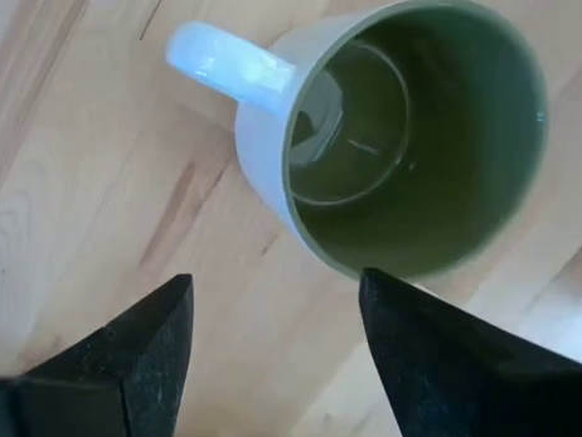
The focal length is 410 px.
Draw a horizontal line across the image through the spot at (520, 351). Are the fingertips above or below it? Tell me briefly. In the image, the fingertips are above the spot at (520, 351).
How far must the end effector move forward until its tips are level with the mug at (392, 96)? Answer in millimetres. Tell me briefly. I'd say 123 millimetres.
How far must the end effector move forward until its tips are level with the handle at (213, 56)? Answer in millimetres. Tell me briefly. I'd say 38 millimetres.
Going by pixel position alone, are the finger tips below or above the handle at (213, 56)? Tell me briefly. In the picture, the finger tips are below the handle at (213, 56).
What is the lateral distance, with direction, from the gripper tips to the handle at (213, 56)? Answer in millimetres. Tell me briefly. It comes to 17 millimetres left.
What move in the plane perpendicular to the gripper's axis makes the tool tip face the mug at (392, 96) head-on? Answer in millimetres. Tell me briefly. Approximately 69 millimetres right and 45 millimetres up.
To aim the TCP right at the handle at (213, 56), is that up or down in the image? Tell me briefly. Head up to aim at the handle at (213, 56).
